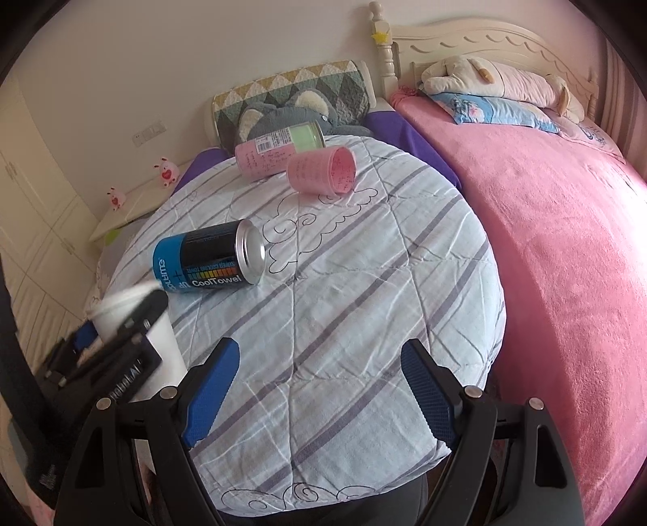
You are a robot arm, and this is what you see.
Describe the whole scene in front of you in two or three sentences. You are in a bedroom, facing a round surface draped in a pale quilted cover with darker stripes, on which a blue-and-black can and some pink containers lie. To the right is a bed with a pink blanket, pillows and a cream headboard, and behind the round surface there is a patterned cushion and a grey soft toy. Cream cabinets stand along the left, and black gripper arms with blue pads reach in from the bottom.
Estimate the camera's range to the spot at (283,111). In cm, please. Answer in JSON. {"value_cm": 77.8}
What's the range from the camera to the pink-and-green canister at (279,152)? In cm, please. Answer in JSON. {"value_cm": 32.8}
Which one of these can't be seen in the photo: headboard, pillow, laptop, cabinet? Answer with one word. Laptop
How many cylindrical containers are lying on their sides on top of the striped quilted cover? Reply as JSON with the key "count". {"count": 3}
